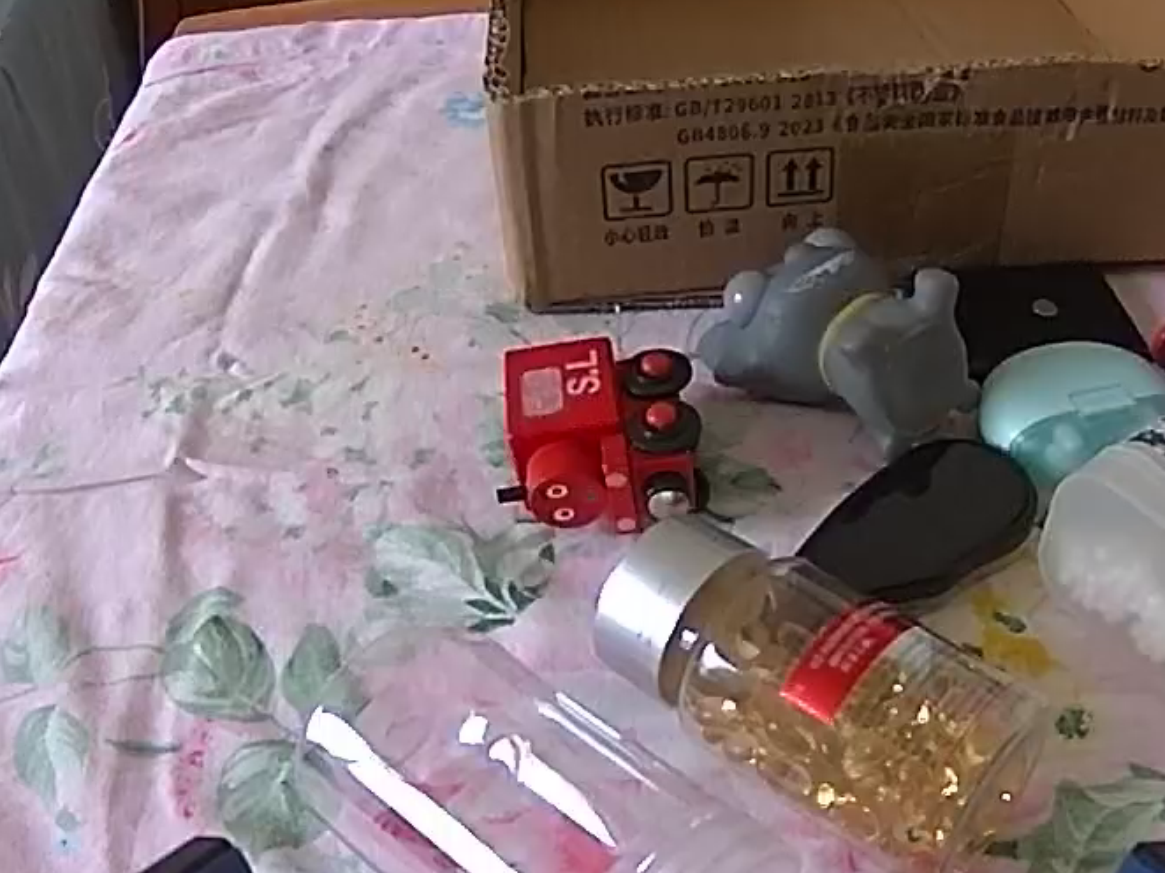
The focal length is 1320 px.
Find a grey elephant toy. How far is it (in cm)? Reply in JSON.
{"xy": [852, 347], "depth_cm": 32.3}
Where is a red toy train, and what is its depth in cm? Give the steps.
Pixel: (606, 435)
Endpoints: (506, 441), (701, 431)
Size in the image = sqrt((701 - 506)**2 + (441 - 431)**2) = 195 px
True size ~ 4.9 cm
Distance from the camera = focal length * true size / size in the image = 1320 * 4.9 / 195 = 33.2 cm
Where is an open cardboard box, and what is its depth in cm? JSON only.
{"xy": [879, 136], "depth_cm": 36.6}
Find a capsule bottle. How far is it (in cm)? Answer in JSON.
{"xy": [826, 699], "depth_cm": 24.9}
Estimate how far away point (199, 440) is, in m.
0.36
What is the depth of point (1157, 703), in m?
0.30
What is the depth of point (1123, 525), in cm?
28.8
